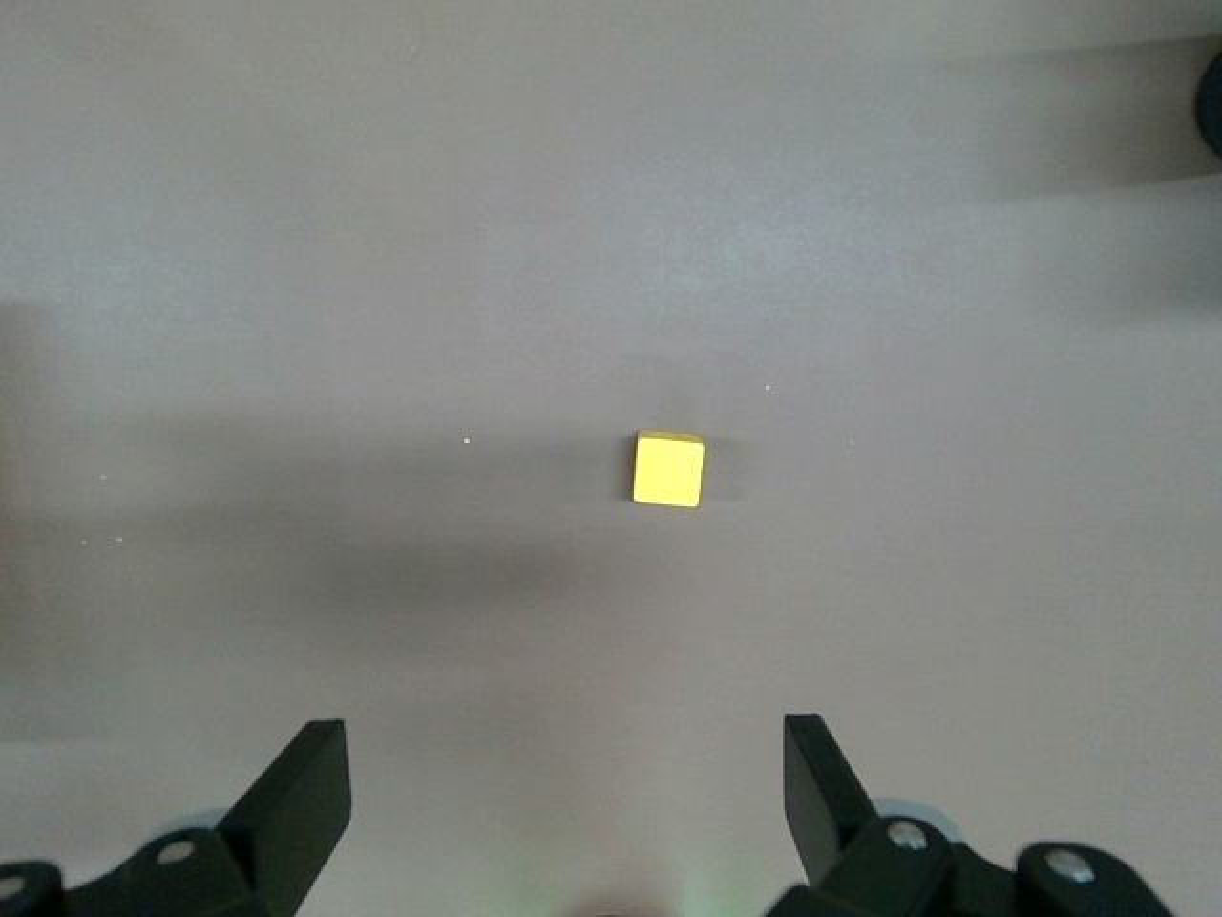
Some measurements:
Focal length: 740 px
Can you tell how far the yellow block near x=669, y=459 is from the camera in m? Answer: 0.561
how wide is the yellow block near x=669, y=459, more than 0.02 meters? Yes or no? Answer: yes
